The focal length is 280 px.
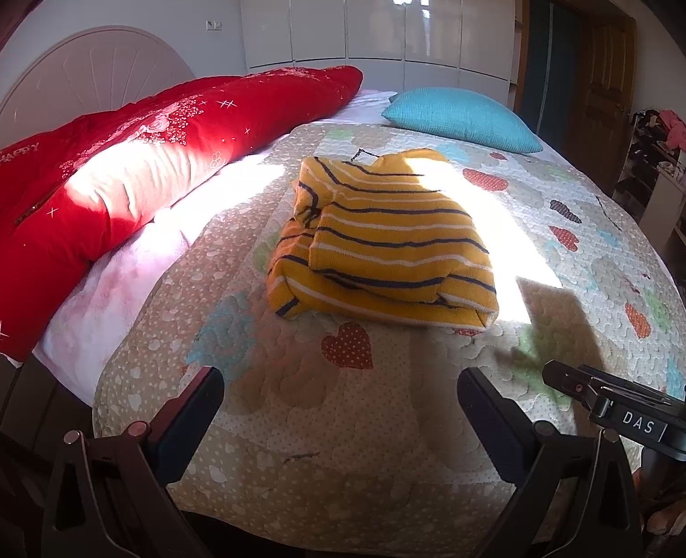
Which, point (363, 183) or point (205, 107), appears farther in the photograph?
point (205, 107)

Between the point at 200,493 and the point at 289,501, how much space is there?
6.7cm

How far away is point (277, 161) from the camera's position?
0.482m

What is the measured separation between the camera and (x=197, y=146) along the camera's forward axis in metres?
0.397

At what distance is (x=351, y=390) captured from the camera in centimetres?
18.6

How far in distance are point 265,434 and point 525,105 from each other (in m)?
3.458

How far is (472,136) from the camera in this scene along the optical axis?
1.893 ft

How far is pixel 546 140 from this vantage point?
228.0 cm

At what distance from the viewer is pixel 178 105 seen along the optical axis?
38.5 centimetres

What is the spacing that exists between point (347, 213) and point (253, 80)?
0.581 metres

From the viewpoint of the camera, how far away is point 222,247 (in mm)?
312

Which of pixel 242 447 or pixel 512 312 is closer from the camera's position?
pixel 242 447

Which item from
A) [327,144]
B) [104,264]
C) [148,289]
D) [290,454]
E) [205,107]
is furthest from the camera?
[327,144]

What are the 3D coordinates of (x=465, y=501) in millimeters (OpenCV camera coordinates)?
(83, 149, 127)

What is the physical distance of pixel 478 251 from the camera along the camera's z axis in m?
0.224

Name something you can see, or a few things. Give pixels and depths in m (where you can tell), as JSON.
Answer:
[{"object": "brown wooden door", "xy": [600, 76]}, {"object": "single mustard-yellow knit sweater", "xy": [383, 242], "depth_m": 0.234}]

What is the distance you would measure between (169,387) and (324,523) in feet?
0.510

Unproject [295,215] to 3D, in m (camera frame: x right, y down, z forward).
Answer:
(-0.048, -0.065, 0.278)
